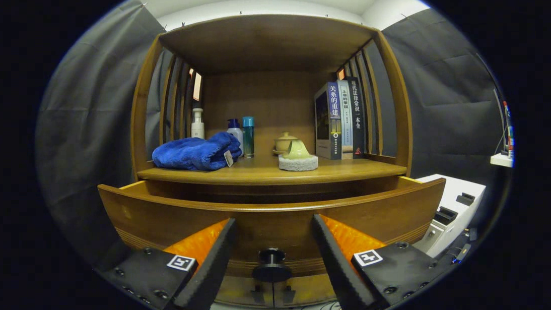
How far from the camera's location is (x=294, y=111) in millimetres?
612

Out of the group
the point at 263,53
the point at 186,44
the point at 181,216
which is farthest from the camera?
the point at 263,53

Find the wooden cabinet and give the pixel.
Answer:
(269, 42)

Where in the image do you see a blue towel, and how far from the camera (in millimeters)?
[196,152], 284 millimeters

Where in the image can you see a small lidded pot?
(285,142)

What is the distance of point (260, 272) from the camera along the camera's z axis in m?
0.099

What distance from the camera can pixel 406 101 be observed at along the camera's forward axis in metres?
0.243

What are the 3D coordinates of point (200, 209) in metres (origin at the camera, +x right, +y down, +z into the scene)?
(-0.076, 0.063, 0.146)

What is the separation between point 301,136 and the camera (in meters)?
0.624

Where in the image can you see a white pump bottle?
[197, 123]

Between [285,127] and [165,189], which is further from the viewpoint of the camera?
[285,127]

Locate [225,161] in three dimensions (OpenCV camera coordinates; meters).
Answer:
(-0.111, 0.015, 0.354)

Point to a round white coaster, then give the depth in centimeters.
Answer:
[297,164], 29.6 centimeters

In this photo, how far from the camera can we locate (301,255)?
149mm

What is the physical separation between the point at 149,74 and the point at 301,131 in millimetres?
548

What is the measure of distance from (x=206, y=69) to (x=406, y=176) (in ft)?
2.408

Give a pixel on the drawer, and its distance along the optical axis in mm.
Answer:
[173,218], 146 mm

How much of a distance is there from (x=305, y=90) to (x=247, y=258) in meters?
0.639

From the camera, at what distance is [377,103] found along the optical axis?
35.5 cm

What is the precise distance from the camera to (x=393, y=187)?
27.8 centimetres

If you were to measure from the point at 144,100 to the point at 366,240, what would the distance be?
1.446 ft

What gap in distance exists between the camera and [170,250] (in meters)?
0.075

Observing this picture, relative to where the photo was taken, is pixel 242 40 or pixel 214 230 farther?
pixel 242 40
